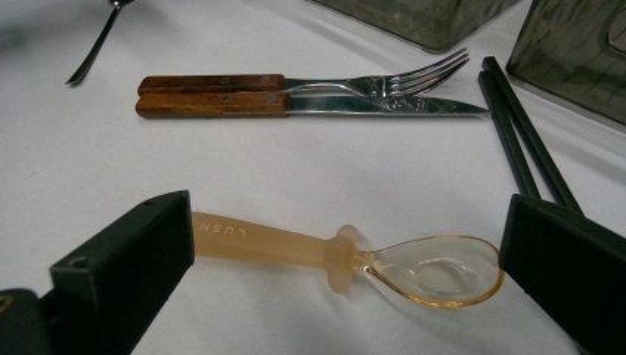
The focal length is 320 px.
Question: Estimate depth: the surface at 394,136. (Unit: centimetres)
Answer: 16.6 centimeters

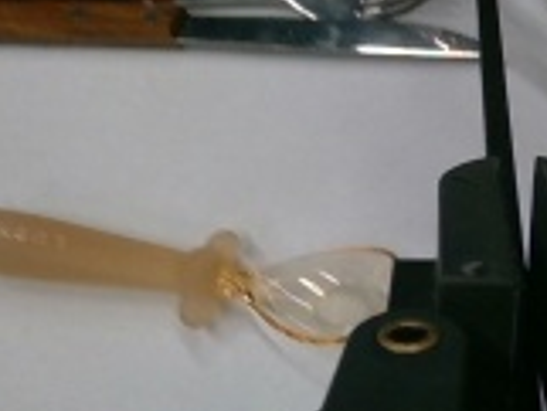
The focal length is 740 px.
Question: Estimate depth: the surface at 205,117. (Unit: centimetres)
Answer: 24.0 centimeters

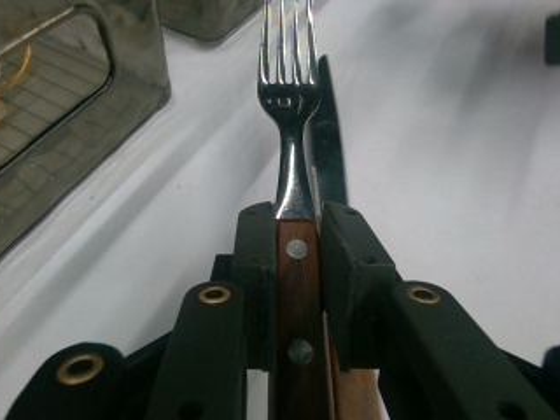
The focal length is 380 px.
Question: Estimate depth: the surface at 175,291. (Unit: centimetres)
Answer: 13.1 centimeters

